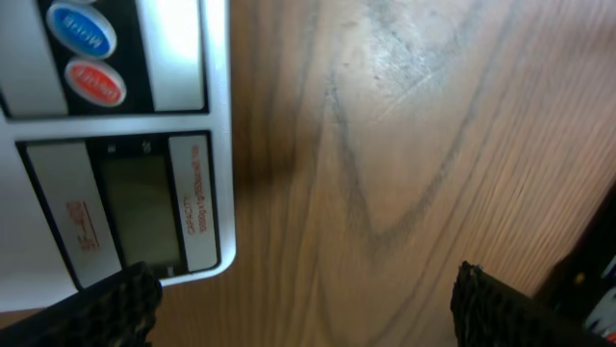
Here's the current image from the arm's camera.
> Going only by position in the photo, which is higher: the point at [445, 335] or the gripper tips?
The gripper tips are higher in the photo.
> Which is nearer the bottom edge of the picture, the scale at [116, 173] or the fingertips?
The fingertips are closer to the bottom edge than the scale at [116, 173].
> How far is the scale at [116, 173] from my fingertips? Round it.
I'd put it at 7 centimeters.
